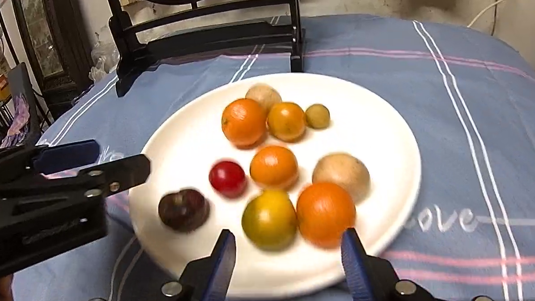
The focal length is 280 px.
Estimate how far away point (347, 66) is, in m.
0.371
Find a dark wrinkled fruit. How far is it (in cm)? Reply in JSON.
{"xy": [183, 210], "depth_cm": 20.0}
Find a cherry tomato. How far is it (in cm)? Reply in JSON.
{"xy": [227, 178], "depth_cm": 22.2}
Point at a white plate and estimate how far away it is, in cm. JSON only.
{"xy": [367, 127], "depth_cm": 26.1}
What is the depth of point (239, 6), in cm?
38.8
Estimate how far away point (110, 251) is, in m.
0.207
